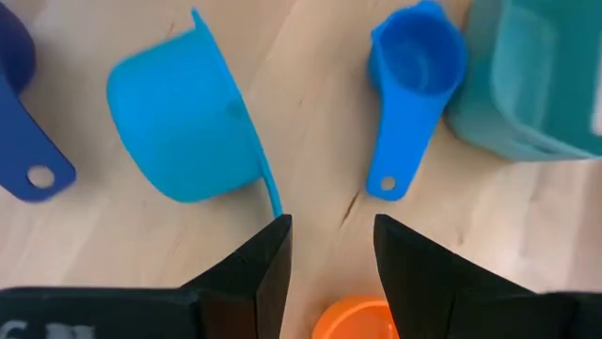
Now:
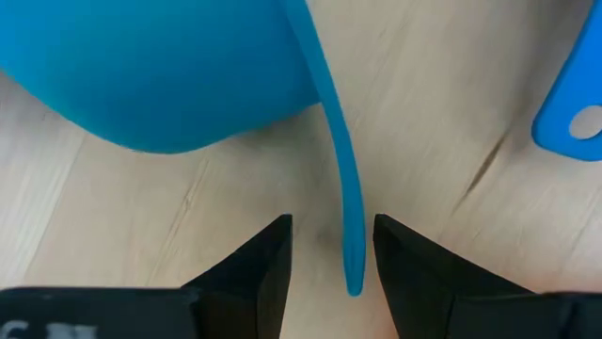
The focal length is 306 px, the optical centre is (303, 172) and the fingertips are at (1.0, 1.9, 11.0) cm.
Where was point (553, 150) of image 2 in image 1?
[376, 196]
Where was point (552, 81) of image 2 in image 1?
[370, 159]
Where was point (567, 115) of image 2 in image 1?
[378, 179]
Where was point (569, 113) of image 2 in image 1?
[379, 178]
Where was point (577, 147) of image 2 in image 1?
[385, 194]
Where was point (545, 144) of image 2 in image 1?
[371, 193]
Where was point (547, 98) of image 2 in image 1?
[370, 168]
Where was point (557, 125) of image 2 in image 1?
[375, 184]
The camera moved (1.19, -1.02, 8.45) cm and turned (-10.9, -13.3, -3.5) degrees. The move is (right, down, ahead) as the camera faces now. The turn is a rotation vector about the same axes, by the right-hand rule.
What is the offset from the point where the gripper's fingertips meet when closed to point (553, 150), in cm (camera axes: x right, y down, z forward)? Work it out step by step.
Match in image 1: (376, 196)
Lens distortion: small
Without the rotation = (376, 196) rotated by (10.9, 13.3, 3.5) degrees = (457, 144)
Disparity in x = 457 − 553 = -96 px
Pixels from centre = 457 − 303 = 154 px
Depth = (focal length × move right − pixels from centre × move ahead) / disparity = (306 × 1.19 − 154 × 8.45) / (-96) = (364.14 − 1301.3) / (-96) = -937.16 / (-96) = 9.8 cm
Right of the camera = (x − centre x) × depth / focal length = (553 − 303) × 9.8 / 306 = 8.0 cm
Down from the camera = (y − centre y) × depth / focal length = (150 − 172) × 9.8 / 306 = -0.7 cm
From the fingertips = (right, down, depth) − fingertips = (8.0, -0.7, 9.8) − (1.0, 1.9, 11.0) = (7.0, -2.6, -1.2) cm
Is that point where the fingertips would close? no
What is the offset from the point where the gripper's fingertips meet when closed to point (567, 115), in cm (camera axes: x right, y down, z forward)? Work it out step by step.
Match in image 1: (378, 179)
Lens distortion: small
Without the rotation = (378, 179) rotated by (10.9, 13.3, 3.5) degrees = (462, 125)
Disparity in x = 462 − 567 = -105 px
Pixels from centre = 462 − 303 = 159 px
Depth = (focal length × move right − pixels from centre × move ahead) / disparity = (306 × 1.19 − 159 × 8.45) / (-105) = (364.14 − 1343.55) / (-105) = -979.41 / (-105) = 9.3 cm
Right of the camera ≈ 8.2 cm
Down from the camera ≈ -1.8 cm
From the fingertips = (right, down, depth) − fingertips = (8.2, -1.8, 9.3) − (1.0, 1.9, 11.0) = (7.2, -3.7, -1.7) cm
Is that point where the fingertips would close? no
